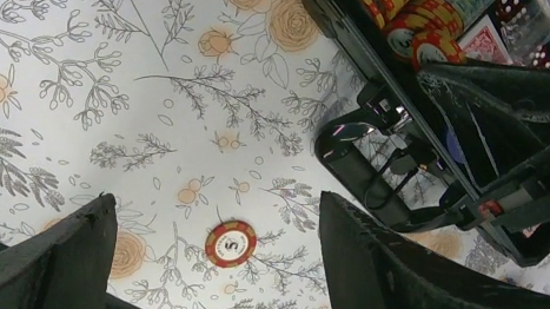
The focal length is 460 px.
the loose red chip - width (centimetres) ... 4.0
